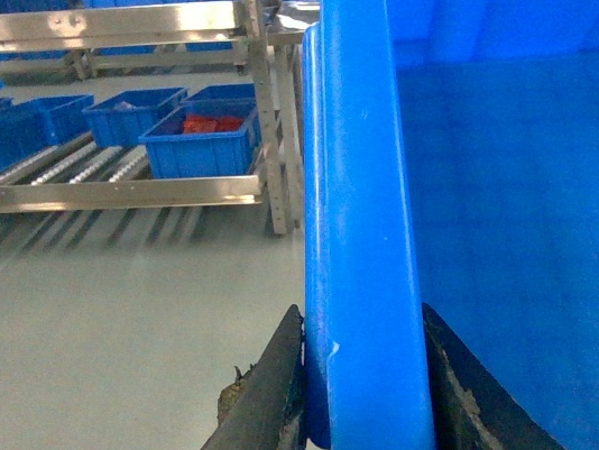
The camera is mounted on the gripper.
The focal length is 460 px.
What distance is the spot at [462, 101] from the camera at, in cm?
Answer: approx. 26.9 centimeters
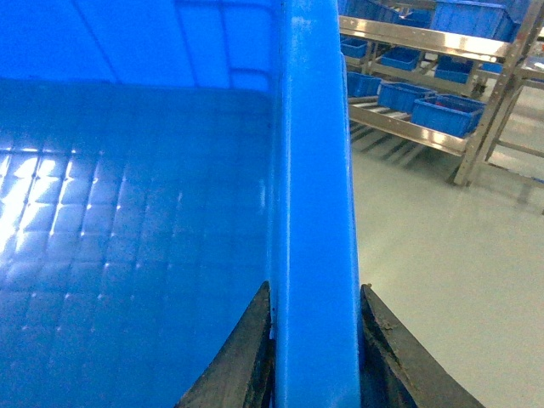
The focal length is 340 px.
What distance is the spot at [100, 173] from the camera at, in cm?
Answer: approx. 24.8 centimeters
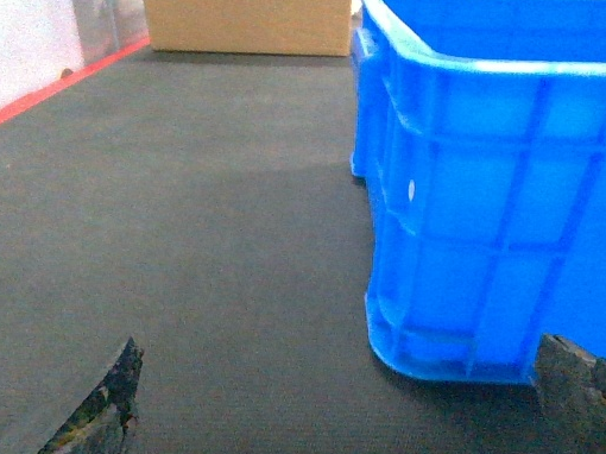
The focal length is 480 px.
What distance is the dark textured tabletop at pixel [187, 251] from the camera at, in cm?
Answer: approx. 37.7 centimeters
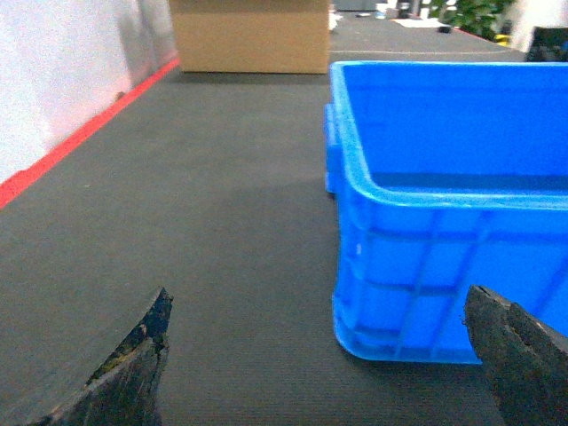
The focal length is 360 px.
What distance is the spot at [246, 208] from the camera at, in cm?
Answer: approx. 49.5 centimeters
